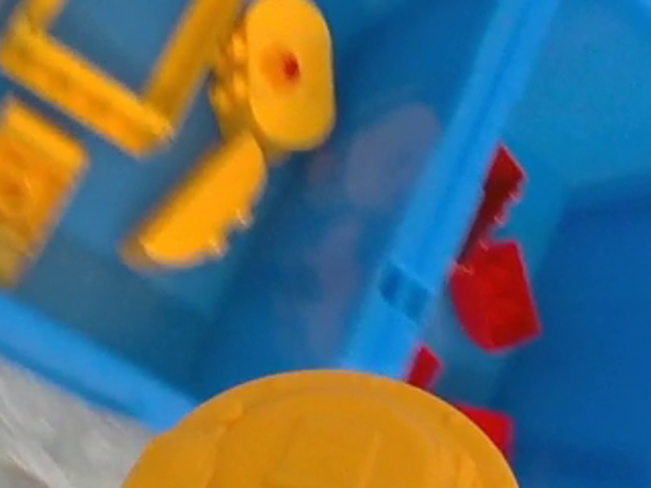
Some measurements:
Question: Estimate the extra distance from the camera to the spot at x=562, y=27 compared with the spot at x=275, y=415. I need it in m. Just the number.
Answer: 0.269

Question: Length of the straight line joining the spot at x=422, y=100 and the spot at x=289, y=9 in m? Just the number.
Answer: 0.076

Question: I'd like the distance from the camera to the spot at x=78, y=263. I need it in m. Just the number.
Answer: 0.301

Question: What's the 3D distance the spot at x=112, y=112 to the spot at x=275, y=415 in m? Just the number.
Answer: 0.243

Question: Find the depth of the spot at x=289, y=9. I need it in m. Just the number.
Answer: 0.326

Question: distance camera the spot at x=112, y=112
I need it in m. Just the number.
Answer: 0.296

